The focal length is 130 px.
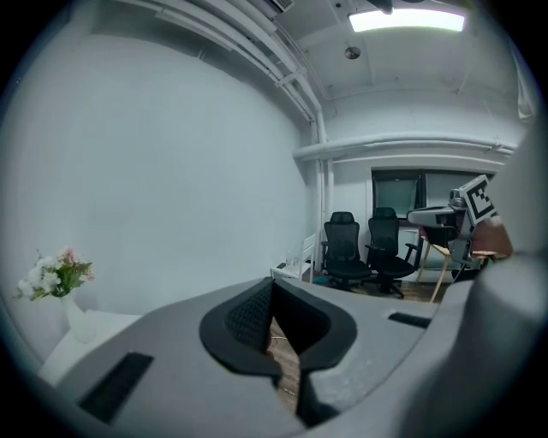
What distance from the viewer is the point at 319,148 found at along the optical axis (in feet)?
5.496

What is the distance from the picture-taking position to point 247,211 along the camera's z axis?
4.101ft

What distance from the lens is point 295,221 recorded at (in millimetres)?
2054

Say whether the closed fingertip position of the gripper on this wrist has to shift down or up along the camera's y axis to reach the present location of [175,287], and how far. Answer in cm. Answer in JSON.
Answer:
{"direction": "down", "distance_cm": 45.4}

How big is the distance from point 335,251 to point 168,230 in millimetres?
1922

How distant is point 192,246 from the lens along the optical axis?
840 millimetres

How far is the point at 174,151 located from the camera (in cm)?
69.9

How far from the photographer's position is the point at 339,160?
197.3 cm

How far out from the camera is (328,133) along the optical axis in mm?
1868

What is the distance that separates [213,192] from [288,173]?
3.972ft

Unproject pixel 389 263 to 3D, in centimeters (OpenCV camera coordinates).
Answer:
(153.5, 61.9, 129.9)

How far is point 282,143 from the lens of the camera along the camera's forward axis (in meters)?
1.722

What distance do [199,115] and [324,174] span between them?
1.922 m

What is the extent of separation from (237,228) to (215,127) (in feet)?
3.052

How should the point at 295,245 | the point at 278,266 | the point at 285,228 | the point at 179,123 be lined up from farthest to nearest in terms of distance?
the point at 295,245 → the point at 285,228 → the point at 278,266 → the point at 179,123

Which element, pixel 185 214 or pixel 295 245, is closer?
pixel 185 214

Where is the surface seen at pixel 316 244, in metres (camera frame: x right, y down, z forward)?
(0.765, 0.475, 2.157)

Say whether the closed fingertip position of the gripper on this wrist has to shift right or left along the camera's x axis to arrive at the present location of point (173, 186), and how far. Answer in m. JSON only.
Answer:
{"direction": "left", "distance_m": 0.668}

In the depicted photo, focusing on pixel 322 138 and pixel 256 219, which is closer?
pixel 256 219

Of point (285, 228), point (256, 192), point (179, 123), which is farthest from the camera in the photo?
point (285, 228)

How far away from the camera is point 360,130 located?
157.2 centimetres

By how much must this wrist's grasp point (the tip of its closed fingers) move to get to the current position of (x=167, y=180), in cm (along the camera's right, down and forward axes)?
(-69.5, -29.6, 57.8)

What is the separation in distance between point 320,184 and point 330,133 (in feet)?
2.959

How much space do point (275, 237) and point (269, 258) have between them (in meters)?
0.280

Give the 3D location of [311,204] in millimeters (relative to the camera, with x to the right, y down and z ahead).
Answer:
(730, -248, 2368)

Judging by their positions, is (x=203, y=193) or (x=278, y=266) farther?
(x=278, y=266)

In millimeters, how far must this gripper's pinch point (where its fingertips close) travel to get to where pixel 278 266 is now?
1602
